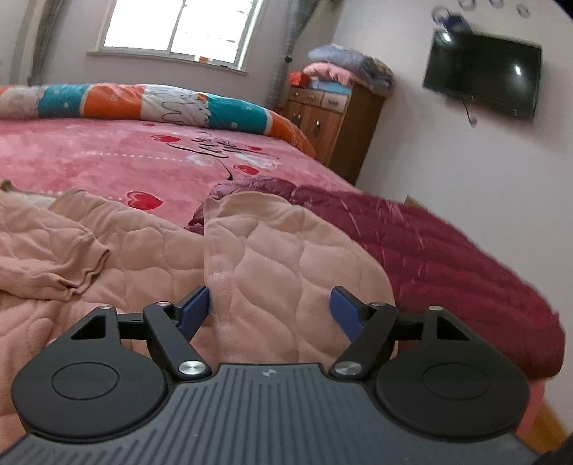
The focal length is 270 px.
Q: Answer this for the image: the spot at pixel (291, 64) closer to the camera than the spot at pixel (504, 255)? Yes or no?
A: No
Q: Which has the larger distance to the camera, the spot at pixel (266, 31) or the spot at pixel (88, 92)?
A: The spot at pixel (266, 31)
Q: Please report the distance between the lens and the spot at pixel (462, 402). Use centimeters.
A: 3.9 centimetres
